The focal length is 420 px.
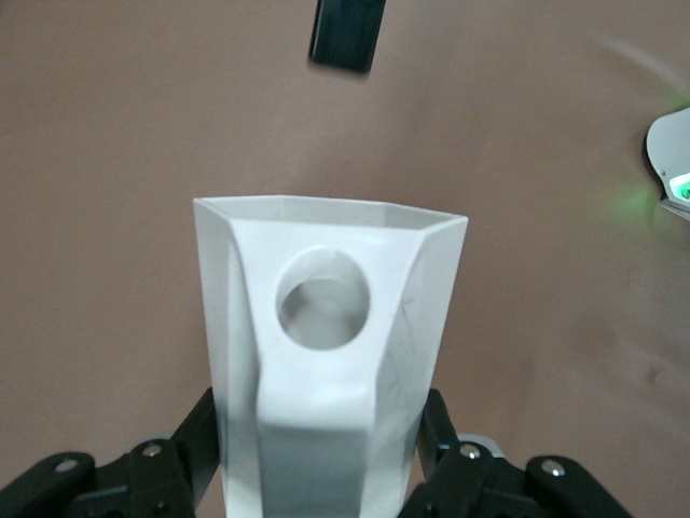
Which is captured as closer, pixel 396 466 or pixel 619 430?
pixel 396 466

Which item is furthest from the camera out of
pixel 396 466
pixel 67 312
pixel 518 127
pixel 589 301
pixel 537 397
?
pixel 518 127

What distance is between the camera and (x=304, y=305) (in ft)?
0.35

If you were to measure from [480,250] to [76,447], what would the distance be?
1.792 ft

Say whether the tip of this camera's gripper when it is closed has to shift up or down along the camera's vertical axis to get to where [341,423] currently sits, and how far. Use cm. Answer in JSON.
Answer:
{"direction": "up", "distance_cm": 2.4}

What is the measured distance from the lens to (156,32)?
0.57m

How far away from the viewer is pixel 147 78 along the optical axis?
0.55 m

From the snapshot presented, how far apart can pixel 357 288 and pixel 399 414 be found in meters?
0.04

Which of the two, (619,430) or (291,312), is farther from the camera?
(619,430)

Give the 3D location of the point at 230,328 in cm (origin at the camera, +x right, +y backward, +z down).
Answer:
(-3.0, -10.7, 1.7)

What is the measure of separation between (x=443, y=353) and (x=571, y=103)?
0.47m

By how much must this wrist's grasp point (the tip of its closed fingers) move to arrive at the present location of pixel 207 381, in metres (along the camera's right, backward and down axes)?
(-0.154, -0.322, 0.075)

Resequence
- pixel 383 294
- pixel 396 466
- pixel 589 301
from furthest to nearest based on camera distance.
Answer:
pixel 589 301 > pixel 396 466 > pixel 383 294

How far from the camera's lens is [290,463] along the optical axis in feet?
0.35

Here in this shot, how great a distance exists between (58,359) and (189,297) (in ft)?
0.50

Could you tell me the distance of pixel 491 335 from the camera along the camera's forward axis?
0.57 metres

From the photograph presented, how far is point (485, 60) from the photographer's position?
0.66 meters

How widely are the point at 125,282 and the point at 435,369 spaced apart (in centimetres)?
39.7

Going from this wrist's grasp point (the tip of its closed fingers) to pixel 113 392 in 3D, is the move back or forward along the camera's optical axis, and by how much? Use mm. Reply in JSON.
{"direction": "forward", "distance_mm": 301}

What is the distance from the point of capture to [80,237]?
0.49 metres

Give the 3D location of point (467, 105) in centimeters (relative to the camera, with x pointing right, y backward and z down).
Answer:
(18.2, -63.8, -24.3)

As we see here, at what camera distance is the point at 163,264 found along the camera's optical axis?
0.50 meters

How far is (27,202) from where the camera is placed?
489 millimetres

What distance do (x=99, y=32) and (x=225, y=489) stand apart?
2.075ft

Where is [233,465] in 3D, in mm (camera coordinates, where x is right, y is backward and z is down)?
(-35, -127, 62)

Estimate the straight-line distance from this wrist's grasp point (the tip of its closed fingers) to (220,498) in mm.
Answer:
380

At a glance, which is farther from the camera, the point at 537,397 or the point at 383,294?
the point at 537,397
